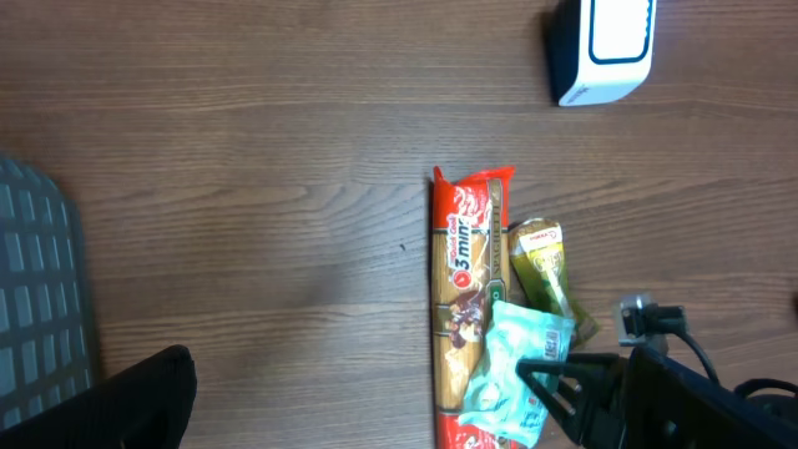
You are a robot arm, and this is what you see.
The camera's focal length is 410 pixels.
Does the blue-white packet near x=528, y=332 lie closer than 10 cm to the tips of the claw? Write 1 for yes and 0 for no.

0

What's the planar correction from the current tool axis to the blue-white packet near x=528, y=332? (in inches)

Right by 4.8 in, down by 7.4 in

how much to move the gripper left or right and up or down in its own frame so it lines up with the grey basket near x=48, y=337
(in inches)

Left by 9.9 in, down by 5.0 in

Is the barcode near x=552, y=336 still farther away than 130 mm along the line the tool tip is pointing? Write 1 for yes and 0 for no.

1

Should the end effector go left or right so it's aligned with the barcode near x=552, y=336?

Right

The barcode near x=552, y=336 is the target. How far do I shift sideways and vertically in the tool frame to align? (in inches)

Right by 5.8 in, down by 7.6 in

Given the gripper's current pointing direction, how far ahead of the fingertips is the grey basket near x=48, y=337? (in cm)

Roughly 15.1 cm

